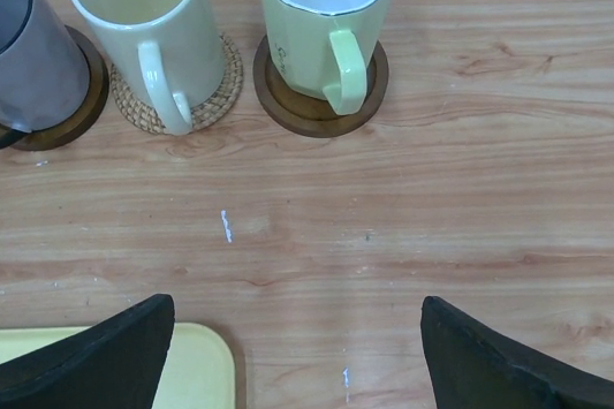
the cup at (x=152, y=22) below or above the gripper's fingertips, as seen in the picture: above
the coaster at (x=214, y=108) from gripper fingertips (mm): 256
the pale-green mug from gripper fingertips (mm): 177
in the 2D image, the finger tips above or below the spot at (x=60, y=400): above
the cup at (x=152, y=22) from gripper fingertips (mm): 209
